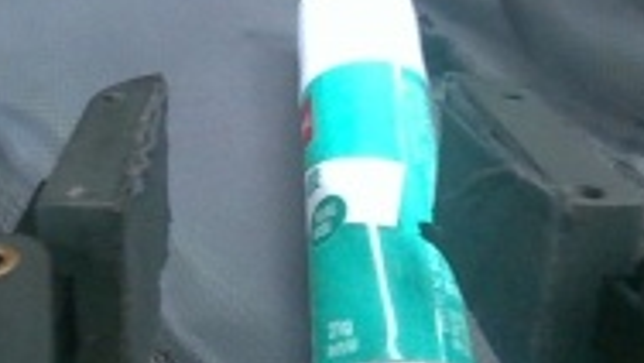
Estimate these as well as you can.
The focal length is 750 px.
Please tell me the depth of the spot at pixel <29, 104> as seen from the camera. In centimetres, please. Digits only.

16.0

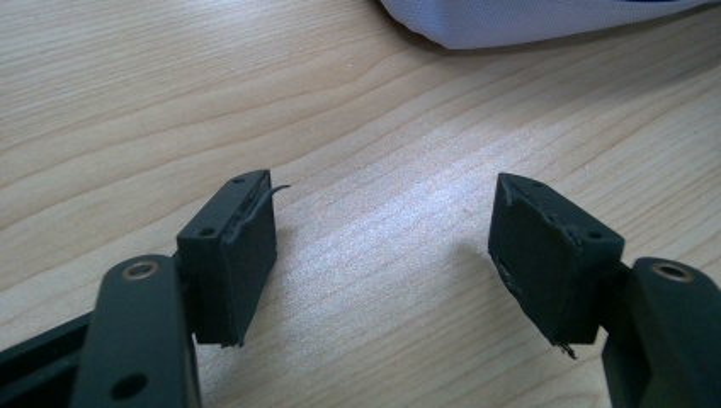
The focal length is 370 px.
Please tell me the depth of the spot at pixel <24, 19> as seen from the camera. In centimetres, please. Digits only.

13.9

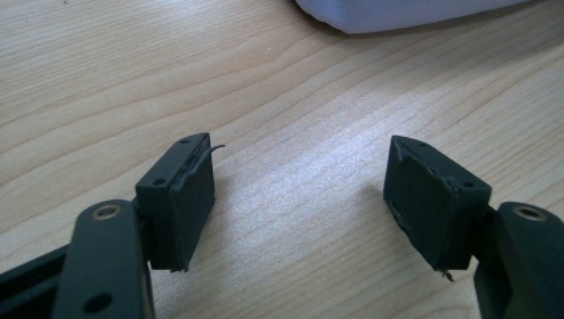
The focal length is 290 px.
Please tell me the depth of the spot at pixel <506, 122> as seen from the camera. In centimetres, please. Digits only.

12.6

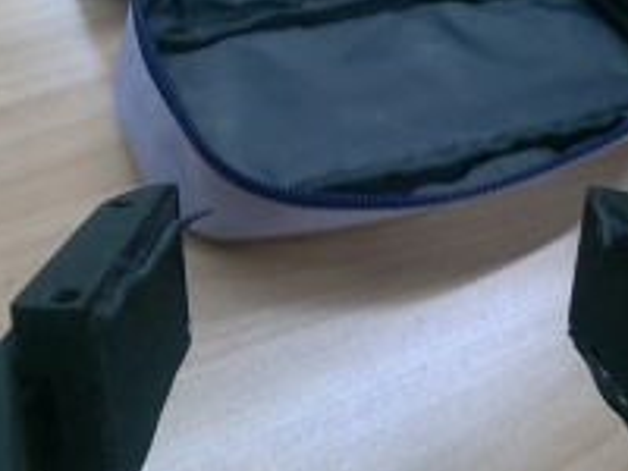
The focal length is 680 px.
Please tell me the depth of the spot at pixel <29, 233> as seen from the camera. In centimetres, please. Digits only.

22.6

